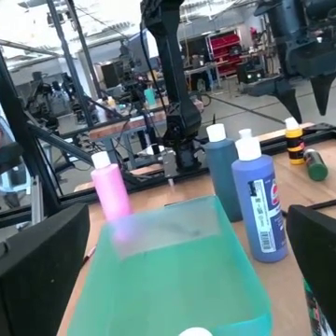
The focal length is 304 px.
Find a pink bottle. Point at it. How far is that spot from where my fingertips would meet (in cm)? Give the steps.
Where the fingertips would meet: at (192, 217), depth ≈ 10.9 cm
Pink bottle: at (110, 185), depth ≈ 51.2 cm
Forward = object depth − fingertip depth = 51.2 − 10.9 = 40.3 cm
Right of the fingertips ≈ -9.9 cm
Down from the fingertips ≈ 1.5 cm
Straight-line distance = √(forward² + right² + down²) = √(40.3² + (-9.9)² + 1.5²) = 41.5 cm
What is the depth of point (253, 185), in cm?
35.9
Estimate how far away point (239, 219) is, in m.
0.510
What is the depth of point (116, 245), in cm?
47.4
